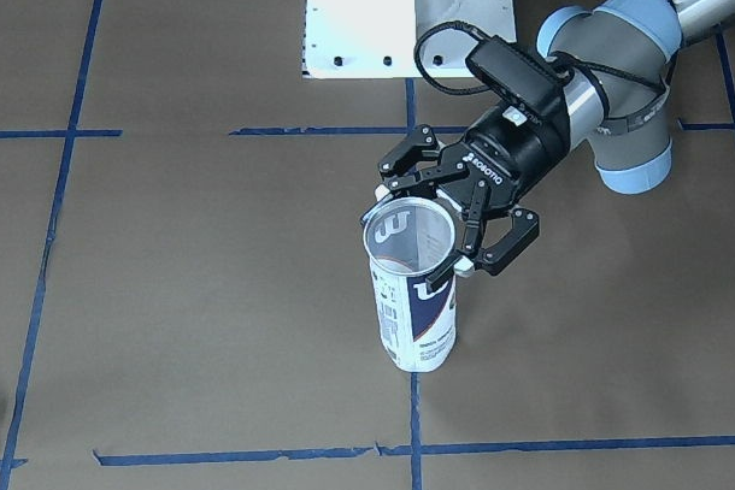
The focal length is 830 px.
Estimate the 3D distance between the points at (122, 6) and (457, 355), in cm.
64.2
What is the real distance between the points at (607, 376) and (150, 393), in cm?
47.1
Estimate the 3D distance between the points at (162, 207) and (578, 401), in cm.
51.0
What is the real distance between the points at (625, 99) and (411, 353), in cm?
31.5
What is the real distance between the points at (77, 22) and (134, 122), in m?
0.176
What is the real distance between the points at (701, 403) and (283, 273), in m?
0.470
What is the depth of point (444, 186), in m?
0.707
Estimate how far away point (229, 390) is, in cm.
85.0
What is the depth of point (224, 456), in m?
0.823
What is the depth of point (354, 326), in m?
0.886
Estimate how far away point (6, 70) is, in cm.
100.5
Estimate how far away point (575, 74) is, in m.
0.704
